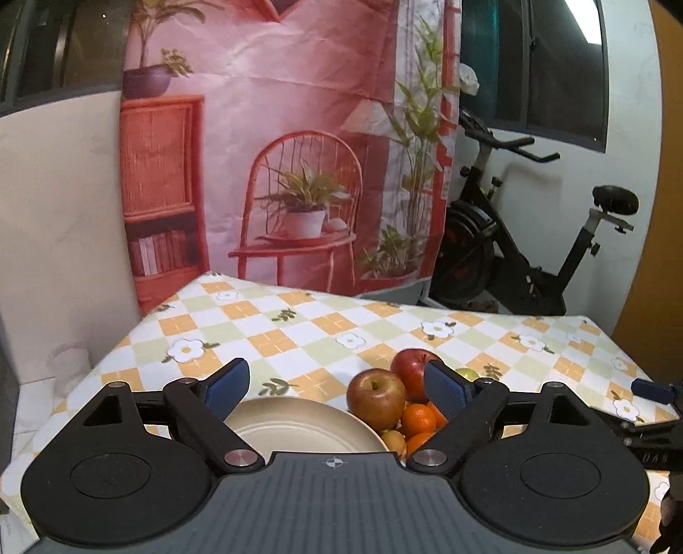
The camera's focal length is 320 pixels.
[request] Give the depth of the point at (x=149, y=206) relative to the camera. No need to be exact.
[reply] 707 mm
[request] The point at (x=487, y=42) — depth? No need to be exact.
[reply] 1543 mm
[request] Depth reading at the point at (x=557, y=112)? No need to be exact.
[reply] 1286 mm
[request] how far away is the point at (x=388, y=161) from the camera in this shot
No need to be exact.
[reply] 1152 mm
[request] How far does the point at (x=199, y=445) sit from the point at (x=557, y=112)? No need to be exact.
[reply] 1968 mm
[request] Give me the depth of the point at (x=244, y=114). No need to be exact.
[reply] 776 mm
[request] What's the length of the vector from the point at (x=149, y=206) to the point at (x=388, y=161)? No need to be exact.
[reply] 840 mm
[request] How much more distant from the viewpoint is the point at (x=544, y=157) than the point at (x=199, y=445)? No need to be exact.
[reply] 1202 mm
